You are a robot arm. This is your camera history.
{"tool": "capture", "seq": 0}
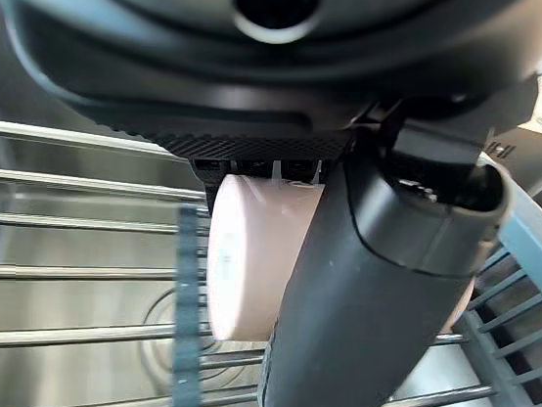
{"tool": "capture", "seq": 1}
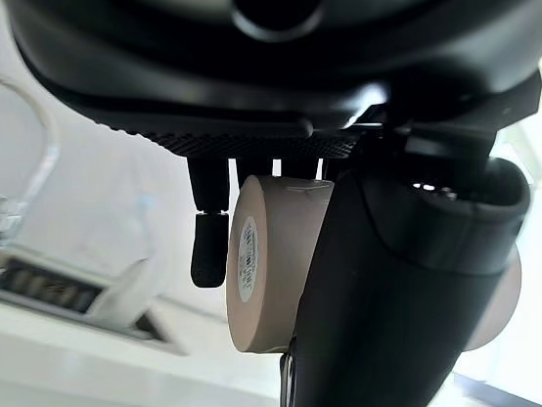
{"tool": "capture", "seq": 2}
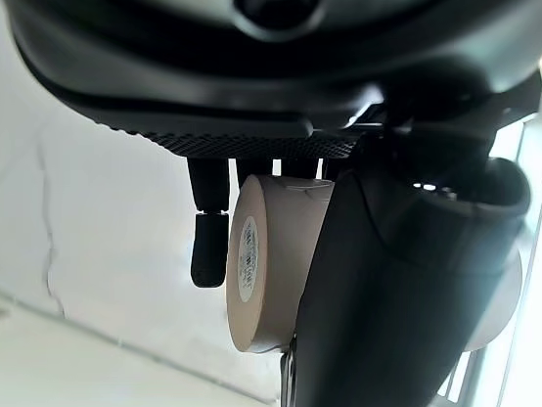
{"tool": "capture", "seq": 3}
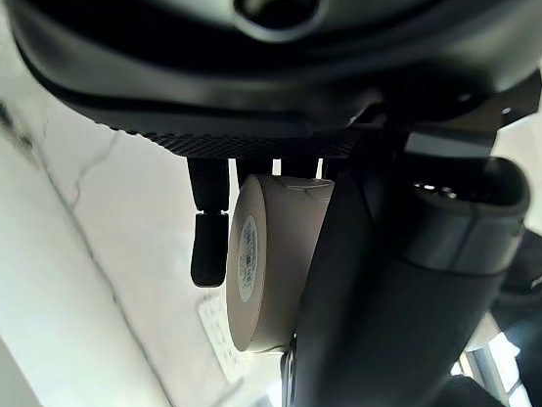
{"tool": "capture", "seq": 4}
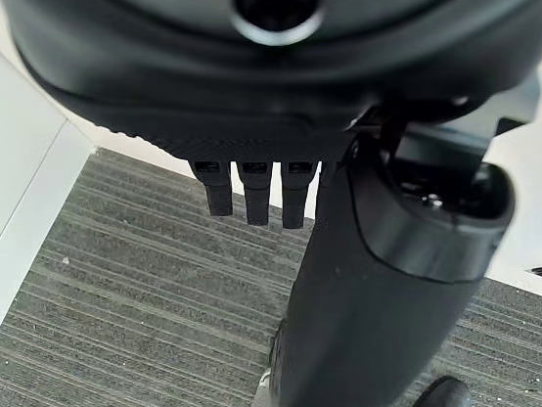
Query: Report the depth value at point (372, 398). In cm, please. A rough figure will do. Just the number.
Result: 7
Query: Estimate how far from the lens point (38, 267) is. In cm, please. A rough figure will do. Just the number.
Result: 59
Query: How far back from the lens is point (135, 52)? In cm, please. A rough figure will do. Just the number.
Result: 5
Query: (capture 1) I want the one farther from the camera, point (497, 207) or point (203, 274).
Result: point (203, 274)
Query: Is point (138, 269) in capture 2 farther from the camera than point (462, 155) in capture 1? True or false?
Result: True
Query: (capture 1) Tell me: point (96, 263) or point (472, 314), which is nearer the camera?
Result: point (472, 314)
